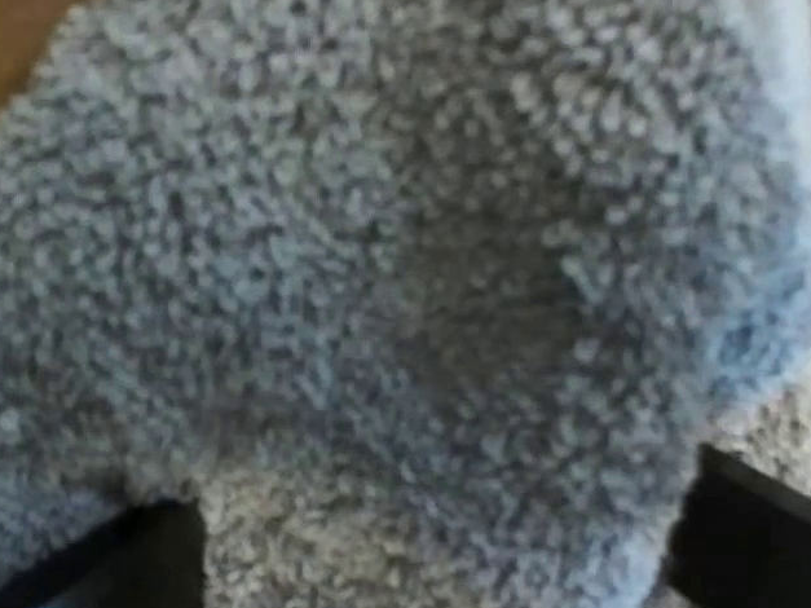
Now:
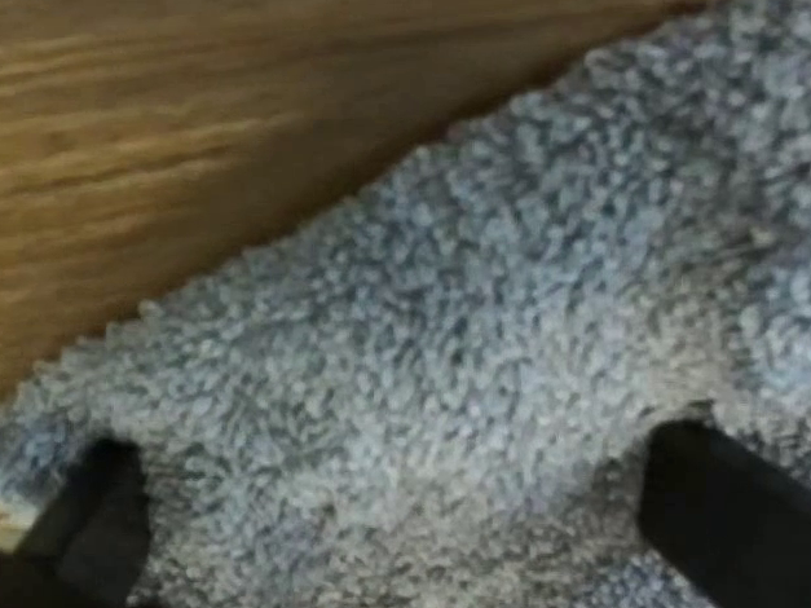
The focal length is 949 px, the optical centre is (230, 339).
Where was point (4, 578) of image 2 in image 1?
on the gripper
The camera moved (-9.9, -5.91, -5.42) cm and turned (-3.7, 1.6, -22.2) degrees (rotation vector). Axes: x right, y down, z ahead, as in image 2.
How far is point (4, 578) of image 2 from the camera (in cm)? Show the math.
Same point in image 1: it moves with the camera, so can't triangulate
Depth ≈ 10.9 cm
